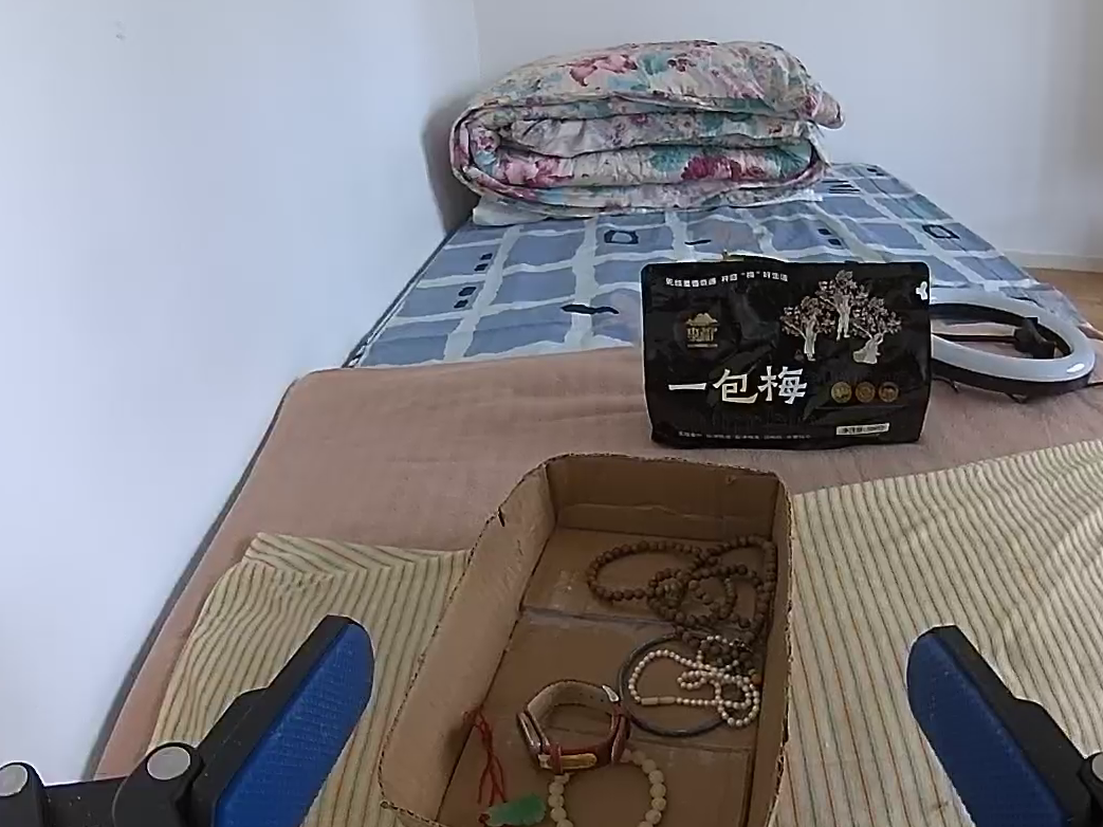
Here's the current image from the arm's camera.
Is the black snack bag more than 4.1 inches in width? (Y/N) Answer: Y
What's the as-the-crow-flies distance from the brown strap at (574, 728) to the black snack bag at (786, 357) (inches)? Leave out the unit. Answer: 12.8
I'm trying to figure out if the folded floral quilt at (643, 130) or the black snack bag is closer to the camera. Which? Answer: black snack bag
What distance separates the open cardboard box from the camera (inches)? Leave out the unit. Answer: 11.3
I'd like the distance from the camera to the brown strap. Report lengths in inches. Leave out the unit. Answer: 13.0
